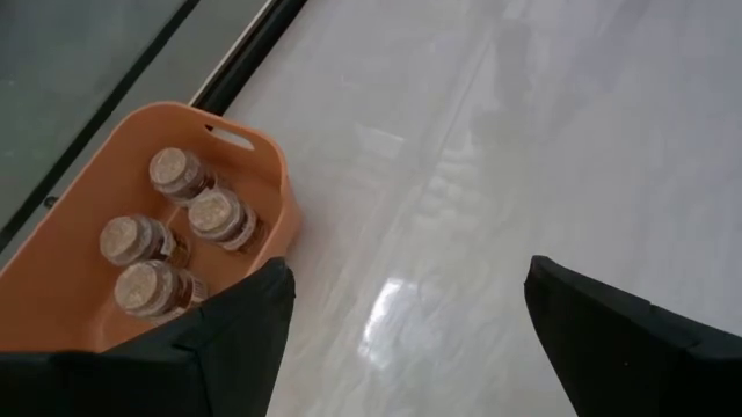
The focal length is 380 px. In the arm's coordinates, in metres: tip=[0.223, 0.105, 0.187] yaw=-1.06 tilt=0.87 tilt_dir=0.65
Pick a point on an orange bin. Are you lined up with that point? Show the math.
Orange bin: at (60, 313)
Spot straight below the gripper: (429, 360)
Gap right in the picture ≈ -0.268 m
Gap up in the picture ≈ 0.031 m
Picture right, in the arm's axes = (cos(yaw), sin(yaw)) = (cos(-1.06), sin(-1.06)) = (0.489, -0.872)
Picture up, in the arm's axes = (-sin(yaw), cos(yaw)) = (0.872, 0.489)
Move = gap right × picture right + gap up × picture up = -0.268 × (0.489, -0.872) + 0.031 × (0.872, 0.489) = (-0.104, 0.249) m
Goal = tip + move = (0.223, 0.105) + (-0.104, 0.249) = (0.119, 0.354) m
Distance to move = √((-0.104)² + 0.249²) = 0.270 m
Lined up (within 0.02 m)? 0.270 ≥ 0.02, so no
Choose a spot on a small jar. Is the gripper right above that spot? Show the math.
Small jar: at (137, 239)
Spot straight below the gripper: (429, 360)
Gap right in the picture ≈ -0.196 m
Gap up in the picture ≈ 0.074 m
Picture right, in the arm's axes = (cos(yaw), sin(yaw)) = (cos(-1.06), sin(-1.06)) = (0.489, -0.872)
Picture up, in the arm's axes = (-sin(yaw), cos(yaw)) = (0.872, 0.489)
Move = gap right × picture right + gap up × picture up = -0.196 × (0.489, -0.872) + 0.074 × (0.872, 0.489) = (-0.031, 0.207) m
Goal = tip + move = (0.223, 0.105) + (-0.031, 0.207) = (0.192, 0.312) m
Distance to move = √((-0.031)² + 0.207²) = 0.209 m
Lined up (within 0.02 m)? 0.209 ≥ 0.02, so no
